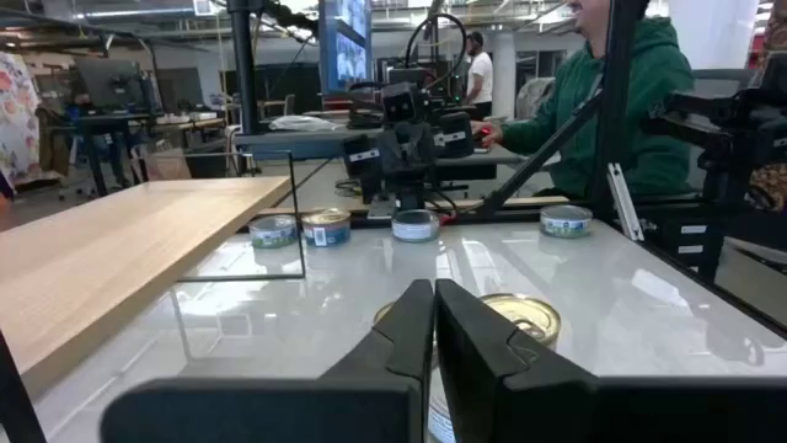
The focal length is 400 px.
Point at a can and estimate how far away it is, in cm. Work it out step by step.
Pixel: (326, 223)
Edges: (304, 227), (349, 227)
Size in the image = 349 − 304 = 45 px
Real size ≈ 7.8 cm
Distance from the camera = focal length × real size / size in the image = 400 × 7.8 / 45 = 69.3 cm
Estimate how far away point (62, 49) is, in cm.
404.5
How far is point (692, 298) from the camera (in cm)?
46.9
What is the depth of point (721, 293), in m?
0.474
